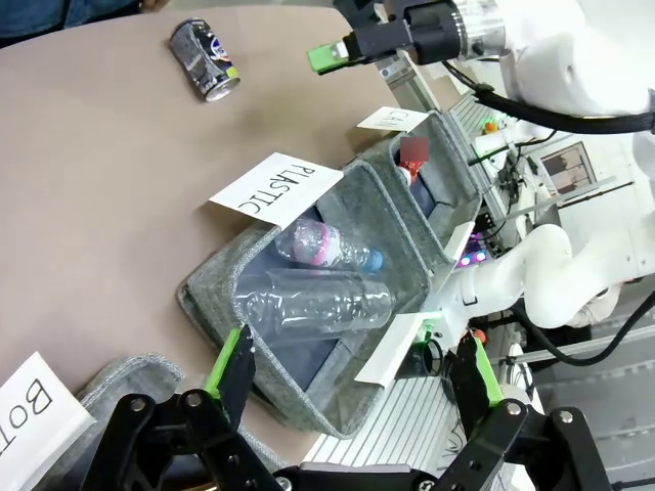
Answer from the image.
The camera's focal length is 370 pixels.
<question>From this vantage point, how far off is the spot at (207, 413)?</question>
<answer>Somewhere near 3.5in.</answer>
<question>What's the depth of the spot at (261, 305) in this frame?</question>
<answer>Roughly 16.5in.</answer>
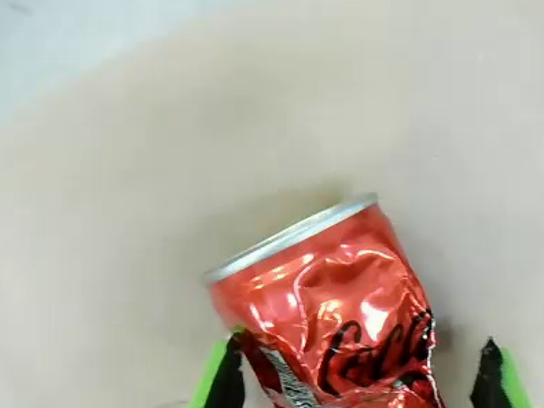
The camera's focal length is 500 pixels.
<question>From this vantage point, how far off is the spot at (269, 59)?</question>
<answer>Somewhere near 6.0in.</answer>
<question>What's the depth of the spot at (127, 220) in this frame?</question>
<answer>Roughly 6.5in.</answer>
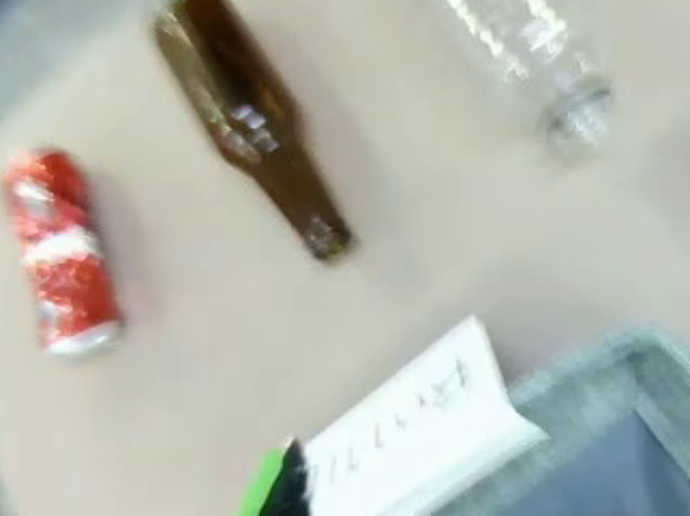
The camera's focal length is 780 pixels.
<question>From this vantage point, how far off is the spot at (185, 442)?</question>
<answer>Somewhere near 18.4in.</answer>
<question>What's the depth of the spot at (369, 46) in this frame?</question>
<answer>Roughly 18.1in.</answer>
